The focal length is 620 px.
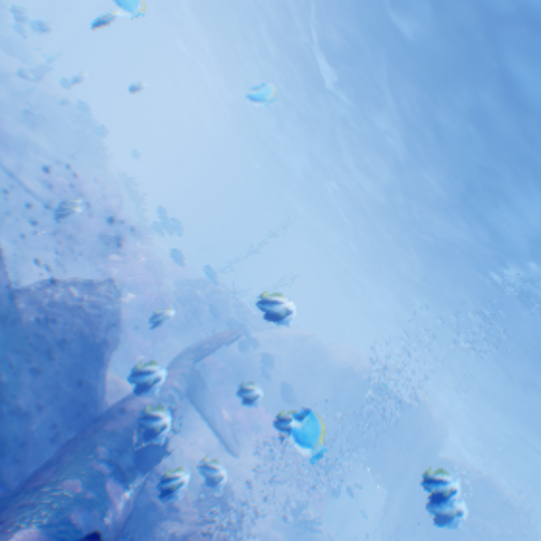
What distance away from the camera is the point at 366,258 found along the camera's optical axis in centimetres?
4135

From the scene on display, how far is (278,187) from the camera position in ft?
186

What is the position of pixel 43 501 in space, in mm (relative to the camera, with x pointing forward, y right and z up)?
(7591, -2462, -2590)

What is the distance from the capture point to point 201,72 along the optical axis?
2259 inches

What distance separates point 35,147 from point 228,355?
11.3 m

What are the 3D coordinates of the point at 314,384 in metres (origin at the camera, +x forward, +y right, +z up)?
(29.32, 2.31, -5.32)

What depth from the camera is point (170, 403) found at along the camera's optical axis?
38.9 feet

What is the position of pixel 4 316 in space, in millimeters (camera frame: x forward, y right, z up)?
(9862, -3756, -652)

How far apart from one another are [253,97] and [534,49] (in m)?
7.91

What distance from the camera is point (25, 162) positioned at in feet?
81.8

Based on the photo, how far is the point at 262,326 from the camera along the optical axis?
3118 cm

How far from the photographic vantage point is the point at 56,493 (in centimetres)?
778

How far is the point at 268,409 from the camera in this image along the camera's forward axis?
92.4 feet

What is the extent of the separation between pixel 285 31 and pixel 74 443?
79.5 ft

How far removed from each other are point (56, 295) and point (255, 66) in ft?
98.2

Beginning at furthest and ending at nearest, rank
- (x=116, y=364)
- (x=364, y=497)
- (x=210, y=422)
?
1. (x=364, y=497)
2. (x=116, y=364)
3. (x=210, y=422)

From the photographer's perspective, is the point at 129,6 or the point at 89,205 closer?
the point at 129,6

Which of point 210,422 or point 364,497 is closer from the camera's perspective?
point 210,422

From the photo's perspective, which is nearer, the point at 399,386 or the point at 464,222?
the point at 464,222

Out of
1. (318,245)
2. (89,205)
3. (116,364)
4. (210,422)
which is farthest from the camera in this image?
(318,245)

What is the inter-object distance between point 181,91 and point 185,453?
68633 mm

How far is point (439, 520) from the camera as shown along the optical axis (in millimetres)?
9851

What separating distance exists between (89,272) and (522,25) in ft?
59.7
